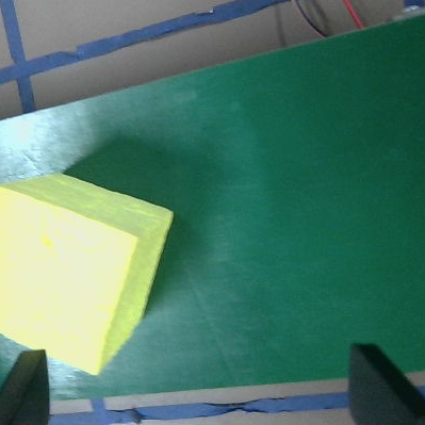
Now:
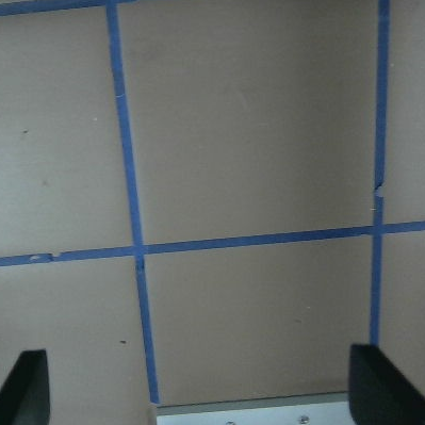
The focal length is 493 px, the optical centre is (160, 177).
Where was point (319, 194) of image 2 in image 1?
out of view
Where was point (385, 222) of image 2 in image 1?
out of view
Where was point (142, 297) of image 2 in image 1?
out of view
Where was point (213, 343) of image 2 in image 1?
out of view
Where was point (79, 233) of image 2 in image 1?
out of view
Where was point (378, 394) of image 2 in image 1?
on the gripper
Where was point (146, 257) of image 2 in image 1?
out of view
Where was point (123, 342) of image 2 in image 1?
out of view
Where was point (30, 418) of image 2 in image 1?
on the gripper
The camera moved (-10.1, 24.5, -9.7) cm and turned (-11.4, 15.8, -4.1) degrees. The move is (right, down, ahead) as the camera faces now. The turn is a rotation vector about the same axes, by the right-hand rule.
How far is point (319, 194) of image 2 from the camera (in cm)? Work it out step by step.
Same point in image 1: out of view, so can't triangulate
Estimated depth ≈ 48.7 cm
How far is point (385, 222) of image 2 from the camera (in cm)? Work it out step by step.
Same point in image 1: out of view, so can't triangulate
Estimated depth ≈ 49.4 cm
